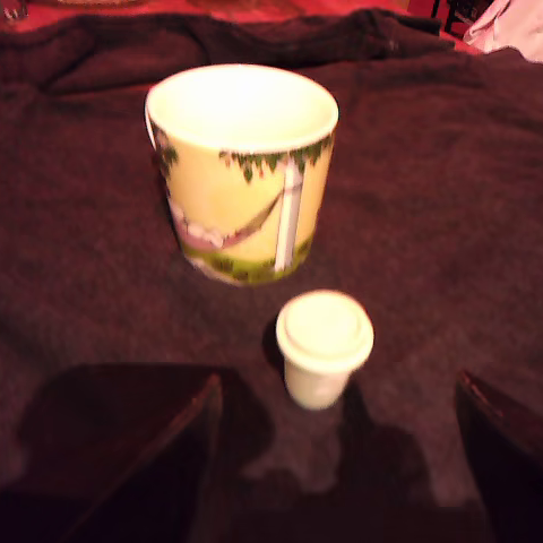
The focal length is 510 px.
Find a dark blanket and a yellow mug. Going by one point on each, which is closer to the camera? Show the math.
Dark blanket: at (483, 192), depth ~ 32.6 cm
Yellow mug: at (241, 132), depth ~ 26.6 cm
Comparison: 26.6 < 32.6
Closer to the camera: yellow mug
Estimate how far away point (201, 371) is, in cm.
21.5
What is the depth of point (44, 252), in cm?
25.5
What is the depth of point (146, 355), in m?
0.218
